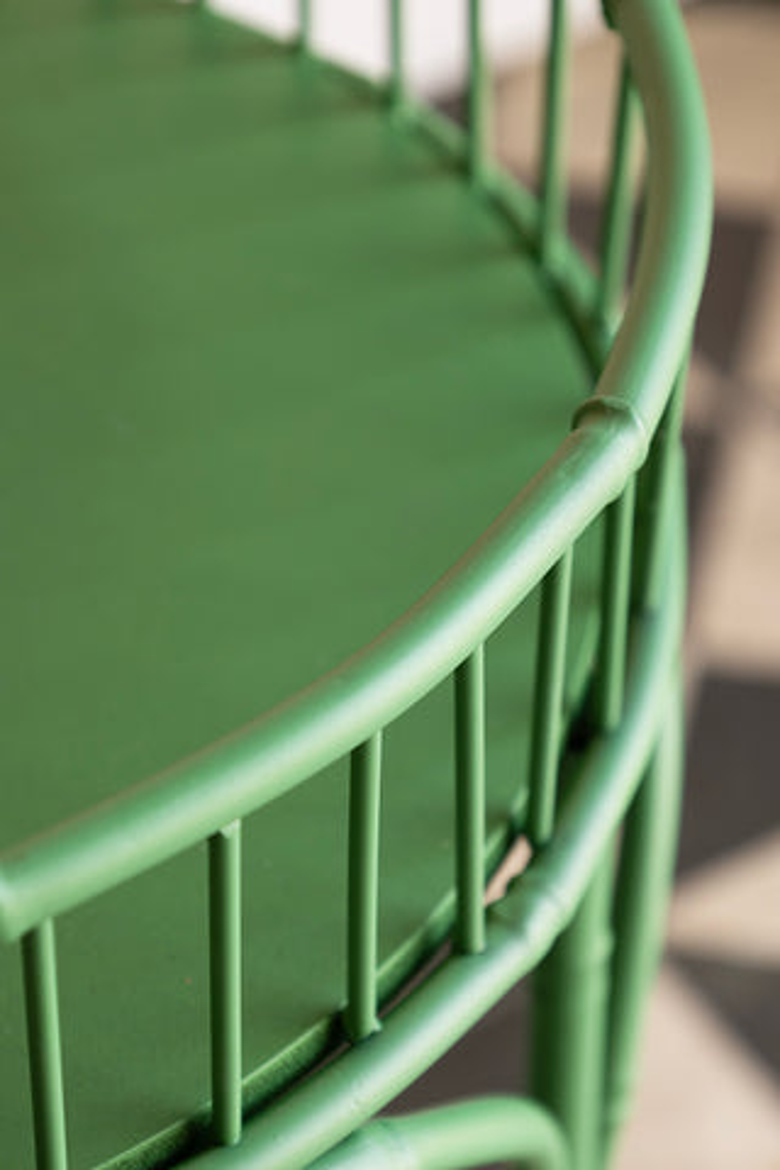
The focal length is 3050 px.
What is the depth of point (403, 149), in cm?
131.4
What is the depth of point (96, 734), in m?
1.047
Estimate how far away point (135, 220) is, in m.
1.255
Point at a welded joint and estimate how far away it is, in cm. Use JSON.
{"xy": [617, 420], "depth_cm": 90.9}
